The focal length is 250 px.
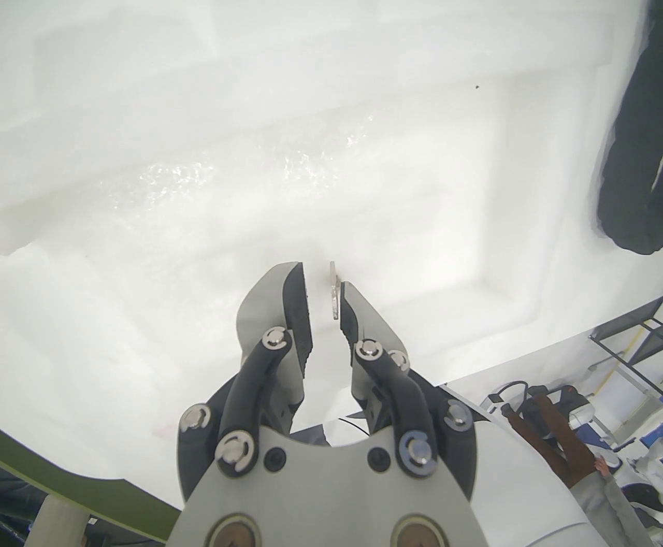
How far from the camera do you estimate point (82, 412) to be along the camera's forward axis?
167 millimetres

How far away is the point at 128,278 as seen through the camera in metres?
0.125

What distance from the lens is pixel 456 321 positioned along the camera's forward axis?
14.8 cm

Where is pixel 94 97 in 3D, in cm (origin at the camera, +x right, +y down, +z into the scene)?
(-9.6, -7.7, 9.2)

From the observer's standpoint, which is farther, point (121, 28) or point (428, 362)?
point (428, 362)

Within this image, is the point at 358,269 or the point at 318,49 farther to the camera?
the point at 358,269

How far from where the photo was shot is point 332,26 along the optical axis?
0.098 meters

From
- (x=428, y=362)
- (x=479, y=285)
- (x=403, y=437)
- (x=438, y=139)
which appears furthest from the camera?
(x=428, y=362)

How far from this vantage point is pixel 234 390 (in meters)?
0.074

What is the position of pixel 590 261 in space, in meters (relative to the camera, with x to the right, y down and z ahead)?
(0.253, -0.022, 0.221)

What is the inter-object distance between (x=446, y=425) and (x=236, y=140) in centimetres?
13.2

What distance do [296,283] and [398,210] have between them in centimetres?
7.1

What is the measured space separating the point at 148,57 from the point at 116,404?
0.687 ft

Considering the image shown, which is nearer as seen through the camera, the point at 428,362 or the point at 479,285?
the point at 479,285

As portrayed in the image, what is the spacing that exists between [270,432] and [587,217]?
0.915ft

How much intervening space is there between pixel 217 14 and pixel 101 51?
4.8 cm

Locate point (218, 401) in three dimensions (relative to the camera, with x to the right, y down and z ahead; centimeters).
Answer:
(-3.4, 3.7, 7.7)

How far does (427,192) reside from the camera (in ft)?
0.443

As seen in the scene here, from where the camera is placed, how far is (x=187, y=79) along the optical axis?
9.7 centimetres

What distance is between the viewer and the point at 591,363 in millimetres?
2458

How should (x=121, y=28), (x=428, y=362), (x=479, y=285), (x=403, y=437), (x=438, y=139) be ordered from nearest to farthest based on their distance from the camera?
(x=403, y=437), (x=121, y=28), (x=438, y=139), (x=479, y=285), (x=428, y=362)

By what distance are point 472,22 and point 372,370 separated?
0.162 meters

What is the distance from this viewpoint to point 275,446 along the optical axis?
0.061 m
